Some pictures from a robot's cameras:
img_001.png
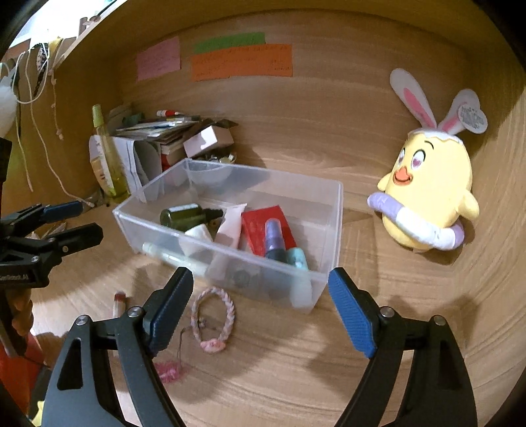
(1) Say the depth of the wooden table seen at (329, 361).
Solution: 15cm
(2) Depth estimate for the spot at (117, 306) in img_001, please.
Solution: 17cm
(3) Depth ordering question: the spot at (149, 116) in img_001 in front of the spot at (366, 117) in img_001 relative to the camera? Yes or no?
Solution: no
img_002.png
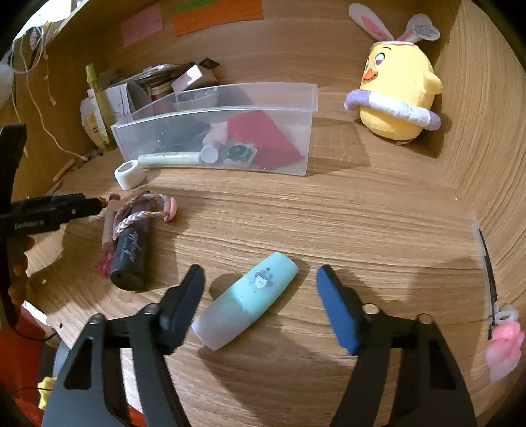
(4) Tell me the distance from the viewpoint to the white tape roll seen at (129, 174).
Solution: 21cm
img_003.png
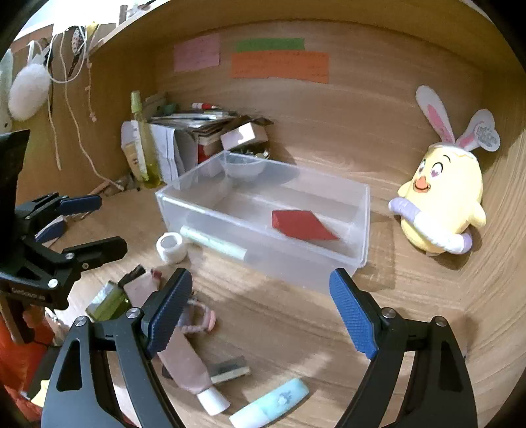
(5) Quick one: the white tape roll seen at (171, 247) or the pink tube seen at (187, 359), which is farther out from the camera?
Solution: the white tape roll
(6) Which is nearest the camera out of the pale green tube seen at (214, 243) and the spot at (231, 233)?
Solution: the spot at (231, 233)
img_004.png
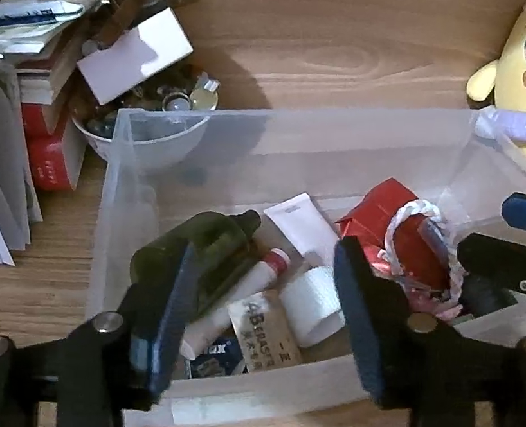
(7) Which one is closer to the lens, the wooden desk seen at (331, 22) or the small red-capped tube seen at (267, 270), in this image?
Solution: the small red-capped tube
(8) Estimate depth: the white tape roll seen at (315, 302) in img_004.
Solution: 18cm
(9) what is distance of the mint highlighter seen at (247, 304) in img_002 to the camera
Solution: 10cm
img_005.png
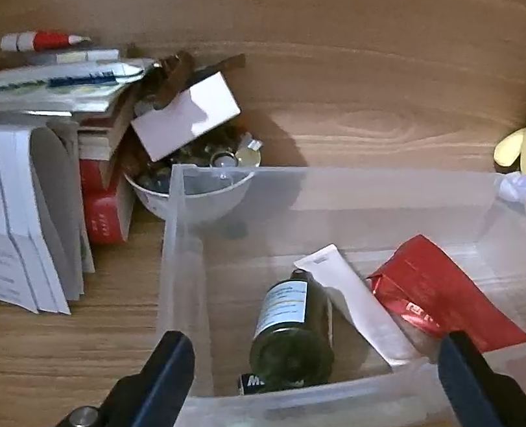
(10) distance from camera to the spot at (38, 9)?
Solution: 26cm
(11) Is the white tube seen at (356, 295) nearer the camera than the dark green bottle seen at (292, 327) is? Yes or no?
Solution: no
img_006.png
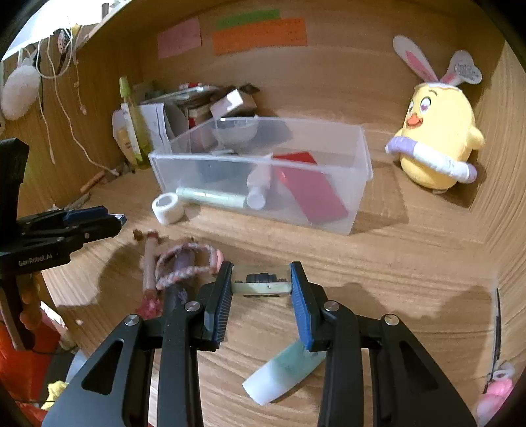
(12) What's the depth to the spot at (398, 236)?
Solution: 19cm
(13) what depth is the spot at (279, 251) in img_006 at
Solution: 19cm
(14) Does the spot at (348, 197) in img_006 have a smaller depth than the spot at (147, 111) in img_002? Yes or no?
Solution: yes
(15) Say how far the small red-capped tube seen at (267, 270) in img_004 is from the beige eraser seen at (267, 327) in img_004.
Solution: 4cm
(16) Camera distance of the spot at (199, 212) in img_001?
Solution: 27cm
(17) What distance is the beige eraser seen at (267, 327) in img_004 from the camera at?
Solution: 18cm
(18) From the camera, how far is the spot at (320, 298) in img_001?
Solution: 20cm
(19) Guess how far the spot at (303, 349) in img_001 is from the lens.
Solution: 16cm
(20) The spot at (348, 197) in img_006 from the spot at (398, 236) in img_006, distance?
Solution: 9cm
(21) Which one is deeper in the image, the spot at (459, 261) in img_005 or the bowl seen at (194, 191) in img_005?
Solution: the spot at (459, 261) in img_005
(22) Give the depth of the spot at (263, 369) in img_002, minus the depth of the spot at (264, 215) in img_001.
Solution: -19cm
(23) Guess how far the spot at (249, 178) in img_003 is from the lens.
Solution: 36cm
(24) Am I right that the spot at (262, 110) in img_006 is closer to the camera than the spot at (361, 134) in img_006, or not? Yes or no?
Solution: no
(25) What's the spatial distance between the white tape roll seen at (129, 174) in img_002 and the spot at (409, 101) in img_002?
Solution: 38cm
